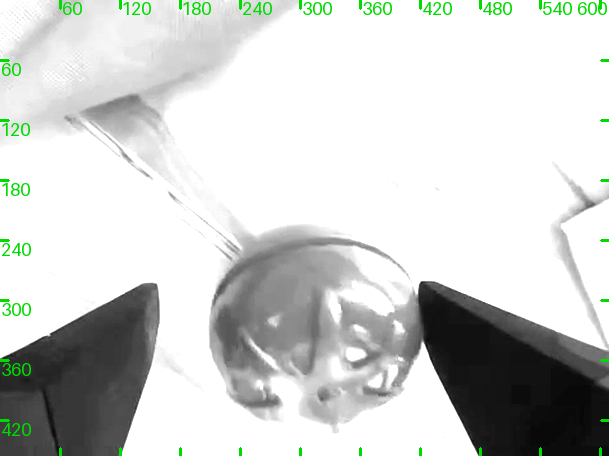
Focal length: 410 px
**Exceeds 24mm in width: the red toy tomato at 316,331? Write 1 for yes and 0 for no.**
1

